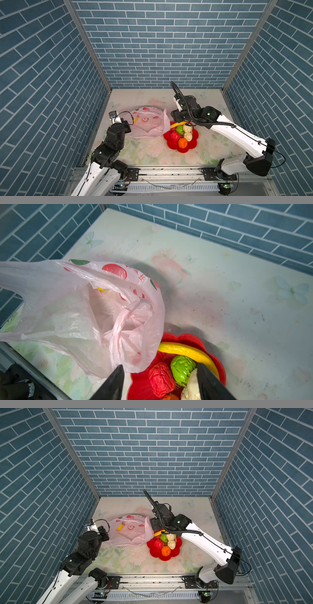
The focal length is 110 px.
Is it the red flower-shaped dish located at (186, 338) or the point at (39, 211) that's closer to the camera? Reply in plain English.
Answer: Comparing the red flower-shaped dish located at (186, 338) with the point at (39, 211), the nearer to the camera is the red flower-shaped dish located at (186, 338).
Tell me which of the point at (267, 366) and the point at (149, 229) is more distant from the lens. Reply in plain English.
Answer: Checking the point at (267, 366) against the point at (149, 229), the farther from the camera turns out to be the point at (149, 229).
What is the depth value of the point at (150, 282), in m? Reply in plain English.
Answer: Measured from the camera, the point at (150, 282) is 0.302 metres away.
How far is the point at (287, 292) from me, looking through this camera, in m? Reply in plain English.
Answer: Judging by eye, the point at (287, 292) is 0.396 metres from the camera.
